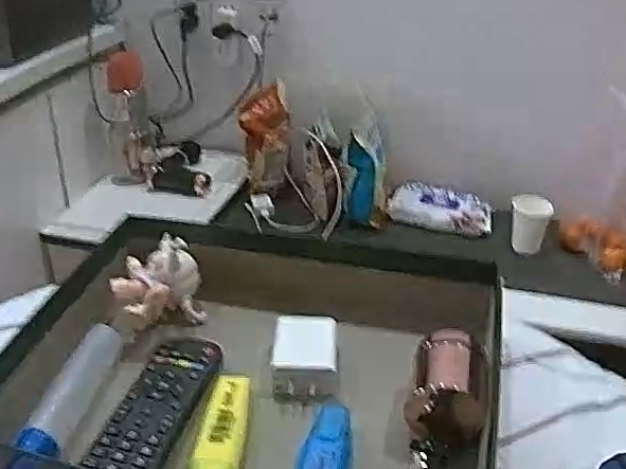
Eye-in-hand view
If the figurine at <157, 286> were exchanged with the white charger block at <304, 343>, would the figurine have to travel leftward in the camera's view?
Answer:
No.
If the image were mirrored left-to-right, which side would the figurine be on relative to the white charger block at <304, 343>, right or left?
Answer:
Right.
